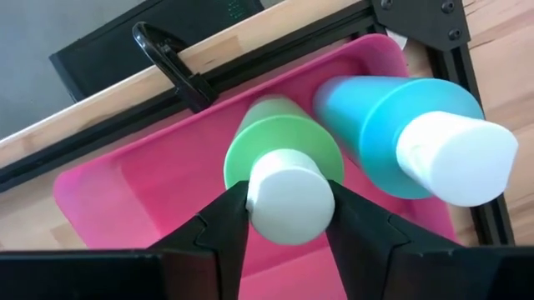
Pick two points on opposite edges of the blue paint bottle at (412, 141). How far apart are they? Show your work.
True span ~ 4.8 cm
Endpoints: (406, 198), (420, 78)
Span in pixels = sqrt((420 - 406)**2 + (198 - 78)**2) = 121 px
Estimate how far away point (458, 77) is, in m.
0.213
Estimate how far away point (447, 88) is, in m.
0.100
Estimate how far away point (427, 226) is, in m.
0.225
